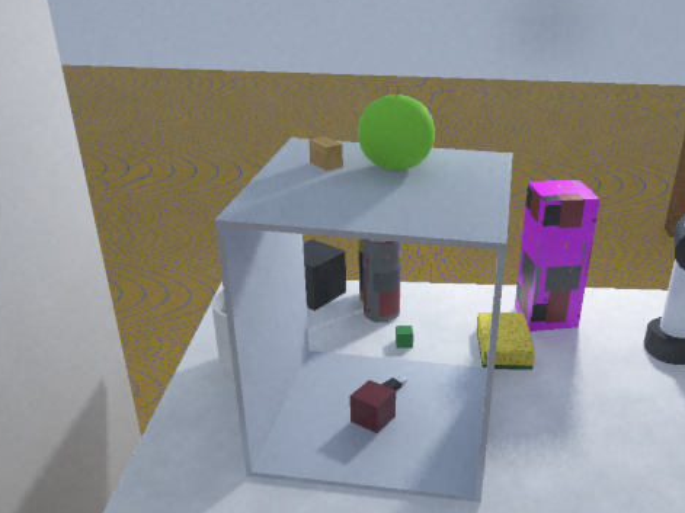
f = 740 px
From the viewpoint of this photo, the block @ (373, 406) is 803 mm away.
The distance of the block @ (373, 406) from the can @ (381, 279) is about 246 mm.
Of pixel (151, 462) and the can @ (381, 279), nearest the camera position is pixel (151, 462).
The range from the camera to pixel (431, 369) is 925 mm.
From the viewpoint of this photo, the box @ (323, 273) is 1070 mm away.
